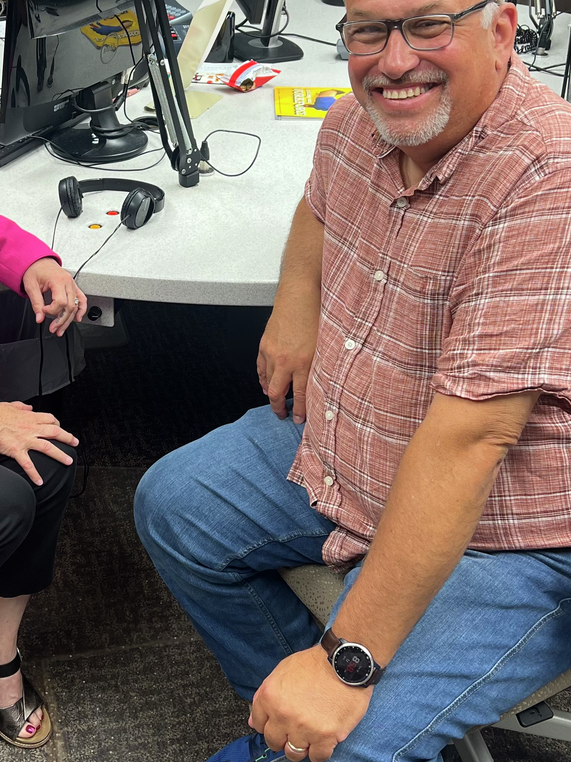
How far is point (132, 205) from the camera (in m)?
1.753
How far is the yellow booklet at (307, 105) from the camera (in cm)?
225.8
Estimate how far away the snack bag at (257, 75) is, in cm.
238.1
